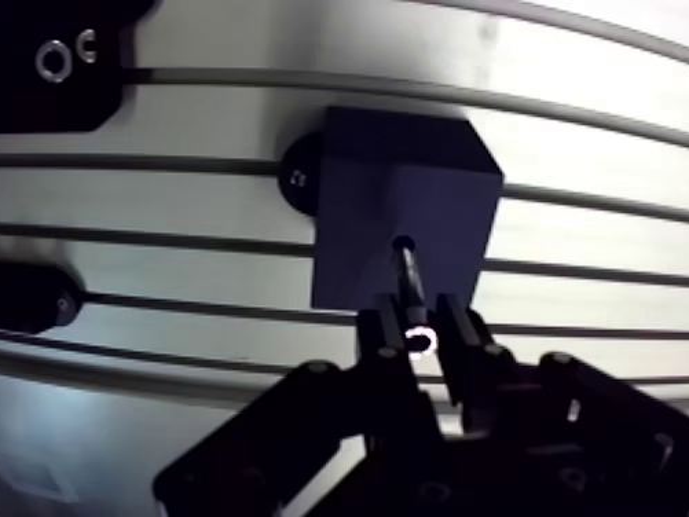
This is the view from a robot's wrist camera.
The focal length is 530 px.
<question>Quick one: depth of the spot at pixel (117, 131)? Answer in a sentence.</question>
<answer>From where the picture was taken, the spot at pixel (117, 131) is about 10.4 inches away.</answer>
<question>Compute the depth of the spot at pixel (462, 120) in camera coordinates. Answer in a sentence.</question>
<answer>From where the picture was taken, the spot at pixel (462, 120) is about 10.3 inches away.</answer>
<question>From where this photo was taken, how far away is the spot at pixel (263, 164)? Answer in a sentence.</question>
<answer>Relative to the camera, the spot at pixel (263, 164) sits at a depth of 11.2 inches.</answer>
